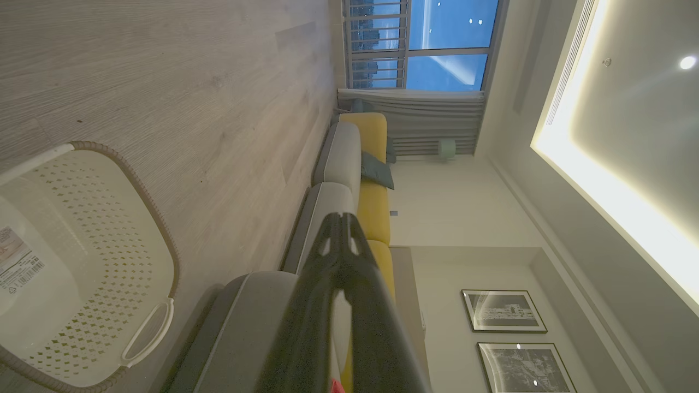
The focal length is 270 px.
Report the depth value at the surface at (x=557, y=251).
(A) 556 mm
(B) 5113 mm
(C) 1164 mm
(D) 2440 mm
(D)
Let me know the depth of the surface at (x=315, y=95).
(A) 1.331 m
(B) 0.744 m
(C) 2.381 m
(C)
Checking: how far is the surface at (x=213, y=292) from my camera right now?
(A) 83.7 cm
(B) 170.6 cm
(A)
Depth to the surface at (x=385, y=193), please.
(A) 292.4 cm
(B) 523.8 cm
(A)
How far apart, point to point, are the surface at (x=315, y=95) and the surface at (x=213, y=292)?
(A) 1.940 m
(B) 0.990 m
(A)
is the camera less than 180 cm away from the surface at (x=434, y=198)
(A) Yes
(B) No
(B)
